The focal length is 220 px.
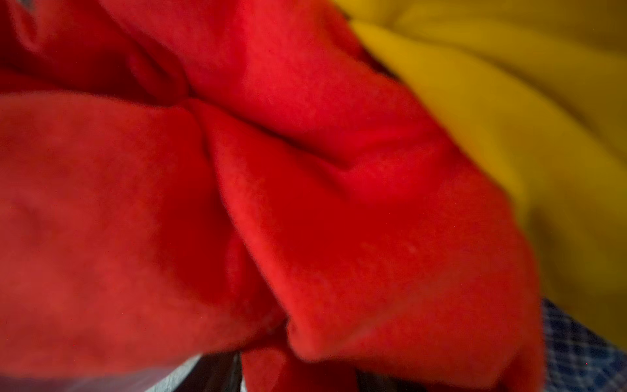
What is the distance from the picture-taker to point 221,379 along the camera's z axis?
0.064 metres

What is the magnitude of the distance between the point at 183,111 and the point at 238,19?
0.028 m

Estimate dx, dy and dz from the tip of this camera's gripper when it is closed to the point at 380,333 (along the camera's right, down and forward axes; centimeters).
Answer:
(2.3, -1.4, -3.4)

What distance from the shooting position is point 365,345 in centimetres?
5.9

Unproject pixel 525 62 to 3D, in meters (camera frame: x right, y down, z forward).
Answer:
(0.057, -0.030, 0.055)

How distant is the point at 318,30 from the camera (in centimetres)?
5.7

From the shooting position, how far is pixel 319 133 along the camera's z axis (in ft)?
0.213

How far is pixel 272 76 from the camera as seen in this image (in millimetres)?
61

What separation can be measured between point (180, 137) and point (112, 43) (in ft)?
0.112

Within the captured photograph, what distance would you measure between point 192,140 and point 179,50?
0.024 metres

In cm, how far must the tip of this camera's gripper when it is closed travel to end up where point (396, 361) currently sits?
4.5

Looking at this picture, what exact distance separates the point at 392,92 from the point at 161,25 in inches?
2.57

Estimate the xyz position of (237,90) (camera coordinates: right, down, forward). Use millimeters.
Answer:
(-18, -29, 66)

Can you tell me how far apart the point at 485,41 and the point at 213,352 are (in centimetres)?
11.1

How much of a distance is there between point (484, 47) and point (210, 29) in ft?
0.238

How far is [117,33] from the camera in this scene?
0.066 meters

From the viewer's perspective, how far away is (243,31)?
60 mm

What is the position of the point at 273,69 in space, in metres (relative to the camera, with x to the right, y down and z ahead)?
(-0.007, -0.032, 0.061)

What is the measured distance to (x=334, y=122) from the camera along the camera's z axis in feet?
0.205

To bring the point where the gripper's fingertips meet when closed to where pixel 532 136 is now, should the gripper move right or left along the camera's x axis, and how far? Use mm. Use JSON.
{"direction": "right", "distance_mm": 59}

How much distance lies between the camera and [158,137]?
0.061 metres
